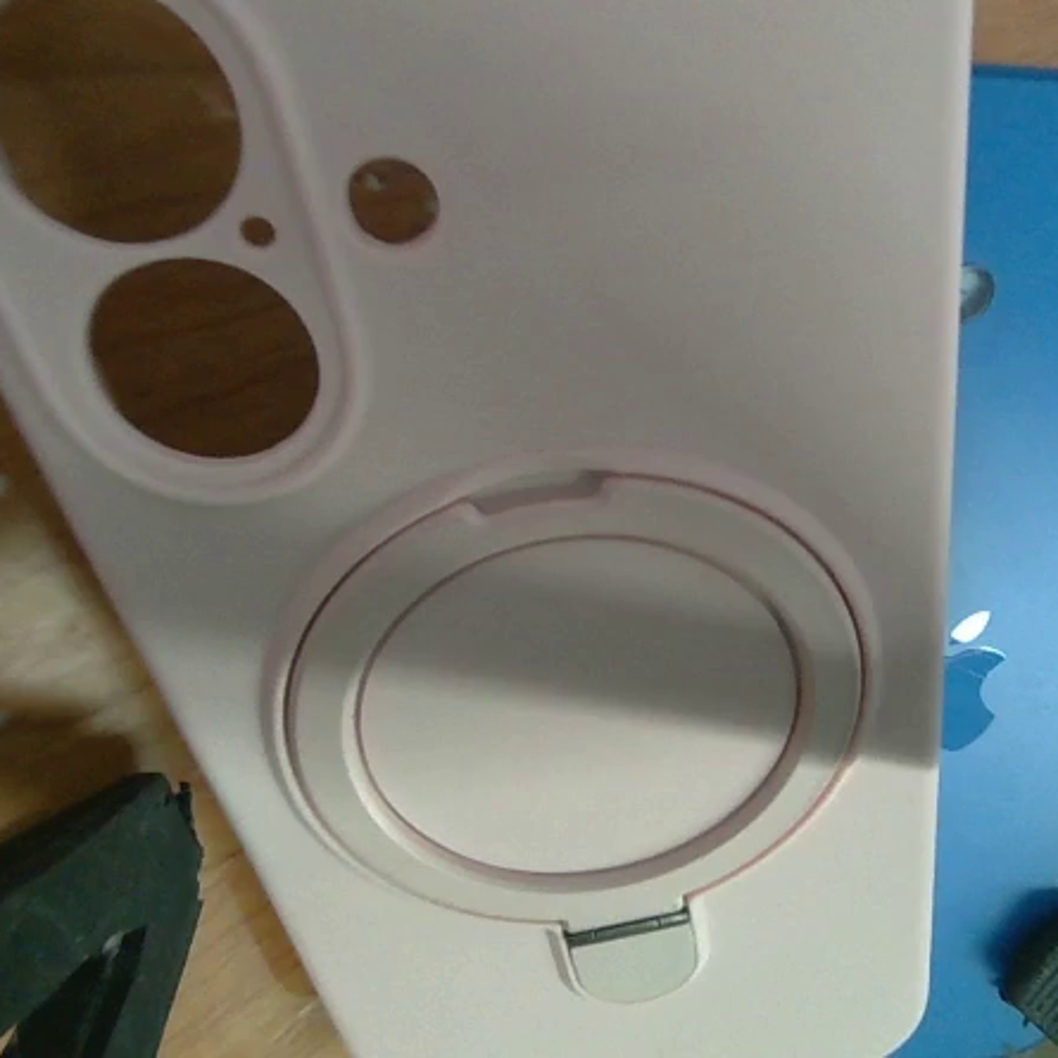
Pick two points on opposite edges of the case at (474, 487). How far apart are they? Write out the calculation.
Real span ≈ 7.8 cm
Edges: (53, 487), (949, 487)
Span in the image = 949 − 53 = 896 px
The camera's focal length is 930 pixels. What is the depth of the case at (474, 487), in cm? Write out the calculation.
Distance = focal length × real span ÷ span in the image = 930 × 7.8 ÷ 896 = 8.1 cm
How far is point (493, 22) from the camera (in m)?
0.064
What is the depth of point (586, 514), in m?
0.081
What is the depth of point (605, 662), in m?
0.088
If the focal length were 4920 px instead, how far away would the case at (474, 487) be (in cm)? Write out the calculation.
Distance = focal length × real span ÷ span in the image = 4920 × 7.8 ÷ 896 = 42.8 cm
